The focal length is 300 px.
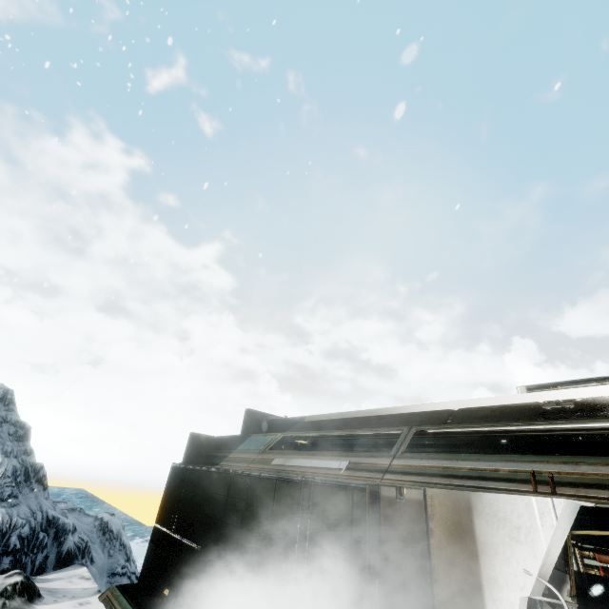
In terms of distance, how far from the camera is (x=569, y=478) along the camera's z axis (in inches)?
119

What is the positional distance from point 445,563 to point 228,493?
471cm

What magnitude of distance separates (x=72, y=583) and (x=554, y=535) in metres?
10.9

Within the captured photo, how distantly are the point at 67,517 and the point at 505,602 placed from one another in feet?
45.8

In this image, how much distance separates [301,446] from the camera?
12.1 metres

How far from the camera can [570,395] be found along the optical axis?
530cm

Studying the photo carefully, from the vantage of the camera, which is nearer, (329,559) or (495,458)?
(495,458)

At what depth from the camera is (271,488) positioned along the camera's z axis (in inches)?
214

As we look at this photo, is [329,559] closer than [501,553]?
No

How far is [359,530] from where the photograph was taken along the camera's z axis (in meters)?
3.91

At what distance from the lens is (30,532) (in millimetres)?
8547

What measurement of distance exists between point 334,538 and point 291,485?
116 centimetres

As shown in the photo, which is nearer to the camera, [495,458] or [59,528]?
[495,458]

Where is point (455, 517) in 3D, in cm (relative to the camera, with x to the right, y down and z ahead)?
(146, 207, 296)

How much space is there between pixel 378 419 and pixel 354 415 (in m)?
1.21

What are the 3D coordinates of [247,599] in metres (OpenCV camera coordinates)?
(-0.89, 4.66, 4.80)

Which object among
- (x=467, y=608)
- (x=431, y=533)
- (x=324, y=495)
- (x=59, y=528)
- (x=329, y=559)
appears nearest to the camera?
(x=467, y=608)

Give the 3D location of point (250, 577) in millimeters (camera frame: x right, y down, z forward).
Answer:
(-875, 4435, 4953)

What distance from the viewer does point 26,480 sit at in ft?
32.2

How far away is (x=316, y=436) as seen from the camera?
7387 millimetres

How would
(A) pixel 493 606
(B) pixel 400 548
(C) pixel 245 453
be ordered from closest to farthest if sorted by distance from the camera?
(A) pixel 493 606, (B) pixel 400 548, (C) pixel 245 453

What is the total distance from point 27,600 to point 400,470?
8211 mm

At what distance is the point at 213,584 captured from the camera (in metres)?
5.54
